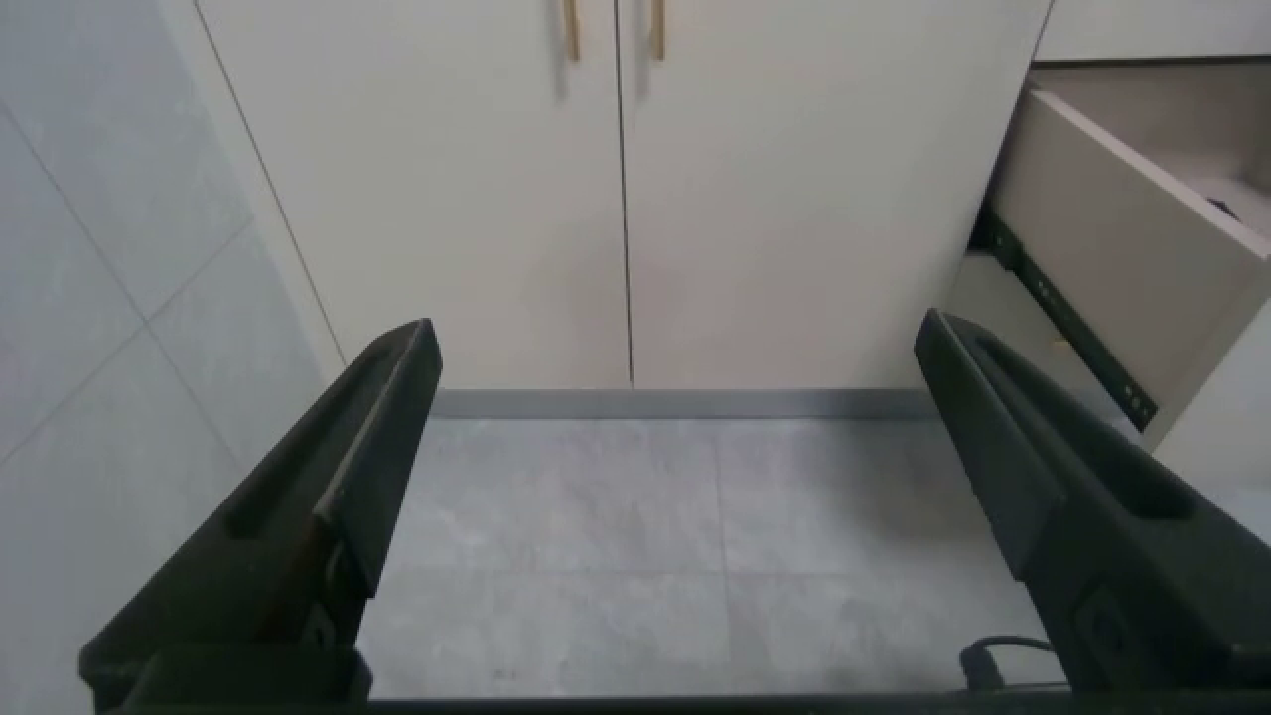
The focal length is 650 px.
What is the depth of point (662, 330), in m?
0.894
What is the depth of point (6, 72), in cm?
47.0
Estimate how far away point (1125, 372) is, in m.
0.556
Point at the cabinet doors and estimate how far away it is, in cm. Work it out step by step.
Position in the image: (610, 179)
Edge pixels: (275, 194), (620, 194)
Apparent size = 620 − 275 = 345 px
Real size ≈ 40.5 cm
Distance = focal length × real size / apparent size = 650 × 40.5 / 345 = 76.3 cm
